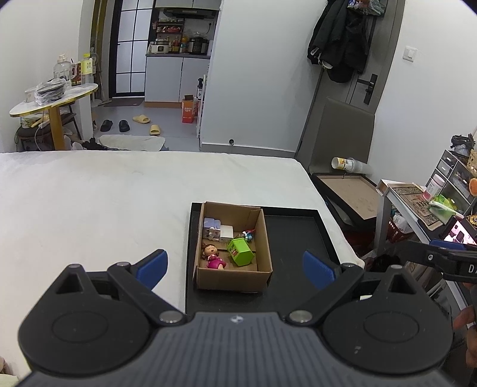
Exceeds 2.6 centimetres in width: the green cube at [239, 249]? Yes
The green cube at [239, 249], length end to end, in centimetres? It's 7.0 centimetres long.
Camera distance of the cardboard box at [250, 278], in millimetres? The depth is 424 millimetres.
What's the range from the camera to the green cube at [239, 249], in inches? 19.9 inches or so.
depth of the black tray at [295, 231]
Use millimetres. 668 millimetres from the camera.
